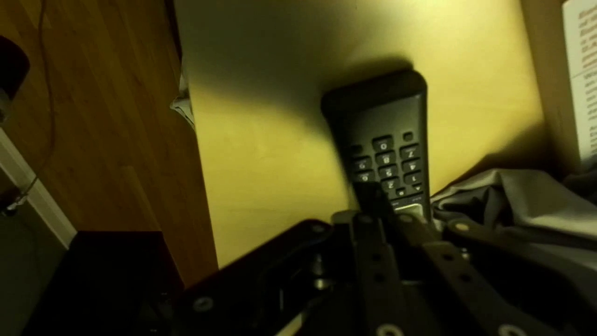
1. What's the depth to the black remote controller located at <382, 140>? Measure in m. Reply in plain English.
The black remote controller located at <382, 140> appears at a camera distance of 0.172 meters.
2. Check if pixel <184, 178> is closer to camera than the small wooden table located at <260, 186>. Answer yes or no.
no
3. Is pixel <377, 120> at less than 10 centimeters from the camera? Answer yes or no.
no
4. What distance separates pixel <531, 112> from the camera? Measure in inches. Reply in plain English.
Pixel <531, 112> lies at roughly 7.8 inches from the camera.
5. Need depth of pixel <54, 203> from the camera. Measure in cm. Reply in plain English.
The depth of pixel <54, 203> is 182.4 centimeters.
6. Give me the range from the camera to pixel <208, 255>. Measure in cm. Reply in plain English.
The camera is separated from pixel <208, 255> by 216.0 centimeters.
